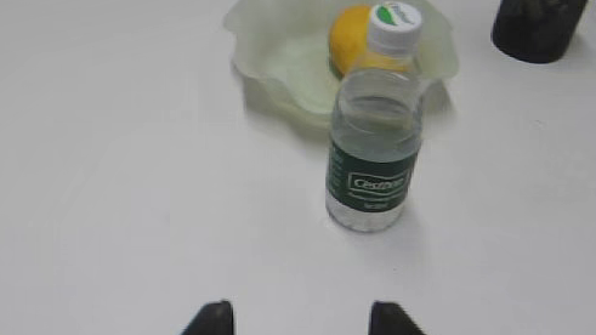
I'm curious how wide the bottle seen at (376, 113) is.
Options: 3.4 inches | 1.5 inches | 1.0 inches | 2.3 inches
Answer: 2.3 inches
